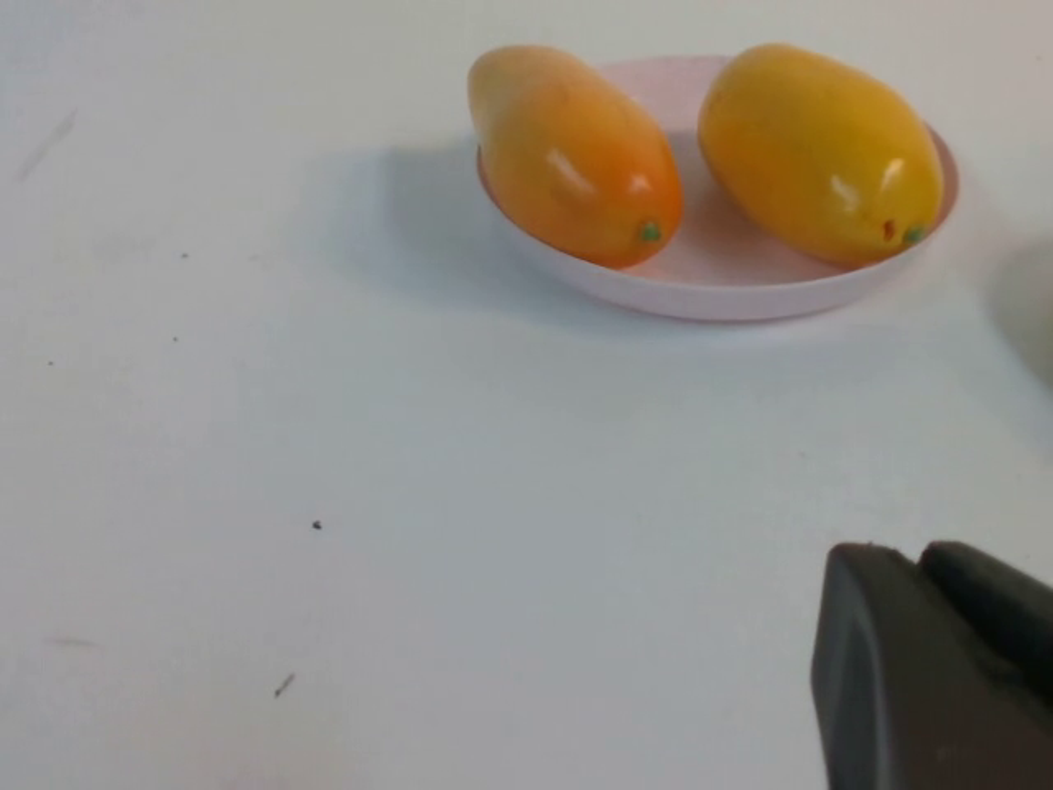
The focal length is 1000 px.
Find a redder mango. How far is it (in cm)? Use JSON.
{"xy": [576, 157], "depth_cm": 33.0}
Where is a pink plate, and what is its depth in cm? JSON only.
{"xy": [723, 274], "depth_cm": 36.7}
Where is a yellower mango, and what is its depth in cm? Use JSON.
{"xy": [820, 153], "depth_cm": 33.8}
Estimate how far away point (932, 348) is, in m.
0.34
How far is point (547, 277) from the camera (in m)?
0.37
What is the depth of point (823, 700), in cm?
11.0
